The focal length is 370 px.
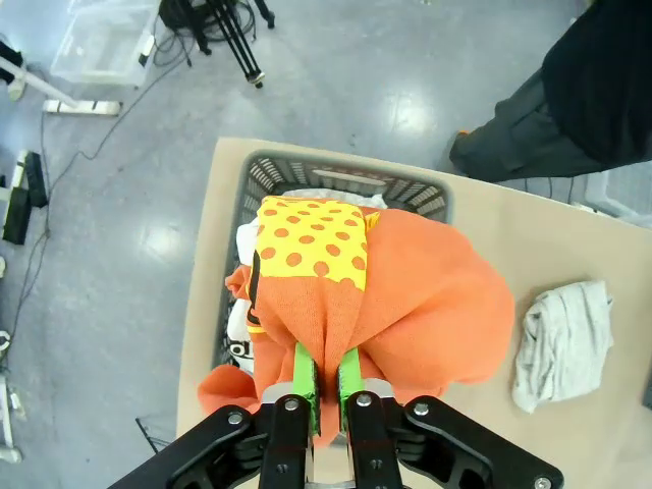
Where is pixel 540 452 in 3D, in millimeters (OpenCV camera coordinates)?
(368, 354, 481)

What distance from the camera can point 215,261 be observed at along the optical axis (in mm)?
494

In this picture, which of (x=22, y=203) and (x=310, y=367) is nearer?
(x=310, y=367)

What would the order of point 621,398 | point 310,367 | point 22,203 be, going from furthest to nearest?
point 22,203
point 621,398
point 310,367

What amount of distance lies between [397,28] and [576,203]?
109.7 cm

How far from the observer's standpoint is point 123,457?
137.4 cm

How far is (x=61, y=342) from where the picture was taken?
4.533 ft

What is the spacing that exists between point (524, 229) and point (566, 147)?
258 mm

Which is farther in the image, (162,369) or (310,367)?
(162,369)

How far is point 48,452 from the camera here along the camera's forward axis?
138.7 centimetres

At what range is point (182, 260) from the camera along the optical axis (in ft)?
4.50

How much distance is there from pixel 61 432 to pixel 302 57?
2167mm

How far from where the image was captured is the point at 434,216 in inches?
16.16

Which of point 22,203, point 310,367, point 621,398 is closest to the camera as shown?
point 310,367

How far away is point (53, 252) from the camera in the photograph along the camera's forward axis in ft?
4.56

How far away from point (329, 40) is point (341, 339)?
5.048ft

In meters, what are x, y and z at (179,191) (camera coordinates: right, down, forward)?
(-0.580, -0.218, 1.380)

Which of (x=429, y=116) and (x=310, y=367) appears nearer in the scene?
(x=310, y=367)

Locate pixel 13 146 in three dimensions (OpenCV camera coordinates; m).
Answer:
(-1.678, -0.536, 1.412)

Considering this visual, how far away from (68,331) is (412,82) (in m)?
1.87

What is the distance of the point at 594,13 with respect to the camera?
0.38 m

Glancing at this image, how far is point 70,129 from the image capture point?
140.1 centimetres

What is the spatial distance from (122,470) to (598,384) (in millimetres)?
1927
